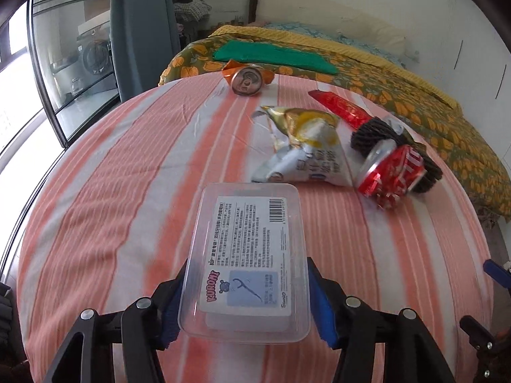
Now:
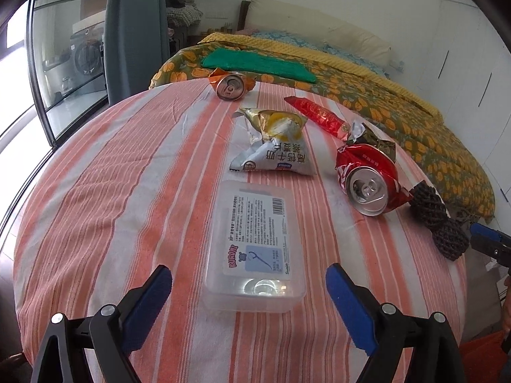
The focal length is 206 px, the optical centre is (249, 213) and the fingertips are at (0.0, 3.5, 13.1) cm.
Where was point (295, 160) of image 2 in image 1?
[329, 170]
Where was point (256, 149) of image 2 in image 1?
[283, 156]
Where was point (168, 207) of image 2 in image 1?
[179, 234]
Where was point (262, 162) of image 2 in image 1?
[292, 173]
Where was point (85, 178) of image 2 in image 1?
[84, 195]
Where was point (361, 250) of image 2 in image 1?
[400, 276]
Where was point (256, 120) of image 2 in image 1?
[282, 121]
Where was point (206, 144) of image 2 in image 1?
[222, 149]
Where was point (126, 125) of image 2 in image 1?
[131, 129]
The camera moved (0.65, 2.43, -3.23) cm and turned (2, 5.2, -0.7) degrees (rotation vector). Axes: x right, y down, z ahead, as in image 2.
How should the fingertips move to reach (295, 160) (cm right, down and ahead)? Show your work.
Same point in image 1: (329, 170)
Lens distortion: small
Without the rotation = (329, 170) rotated by (-2, -5.2, 0.7) degrees = (308, 179)
Disparity in y = 179 − 160 = 19 px
Pixels from centre = 179 − 213 = -34 px
Depth = (focal length × move down − pixels from centre × move ahead) ÷ disparity = (206 × 2.43 − (-34) × (-3.23)) ÷ 19 = (500.58 − 109.82) ÷ 19 = 390.76 ÷ 19 = 20.6 cm
Right of the camera ≈ 4.8 cm
Down from the camera ≈ -5.5 cm
From the fingertips = (right, down, depth) − fingertips = (4.8, -5.5, 20.6) − (0.0, 3.5, 13.1) = (4.8, -9.0, 7.5) cm
Between the fingers? no
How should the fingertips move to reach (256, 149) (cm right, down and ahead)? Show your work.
Same point in image 1: (283, 156)
Lens distortion: small
Without the rotation = (283, 156) rotated by (-2, -5.2, 0.7) degrees = (264, 165)
Disparity in y = 165 − 149 = 16 px
Pixels from centre = 165 − 213 = -48 px
Depth = (focal length × move down − pixels from centre × move ahead) ÷ disparity = (206 × 2.43 − (-48) × (-3.23)) ÷ 16 = (500.58 − 155.04) ÷ 16 = 345.54 ÷ 16 = 21.6 cm
Right of the camera ≈ 0.8 cm
Down from the camera ≈ -6.9 cm
From the fingertips = (right, down, depth) − fingertips = (0.8, -6.9, 21.6) − (0.0, 3.5, 13.1) = (0.8, -10.4, 8.5) cm
Between the fingers? no
